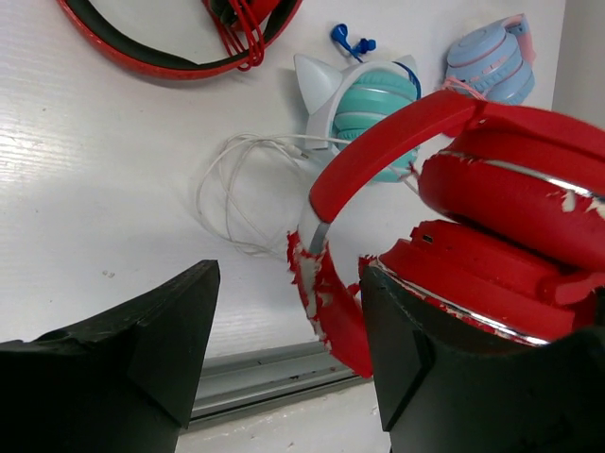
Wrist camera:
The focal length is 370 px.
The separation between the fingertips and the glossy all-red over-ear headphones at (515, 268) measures 8.6 cm.
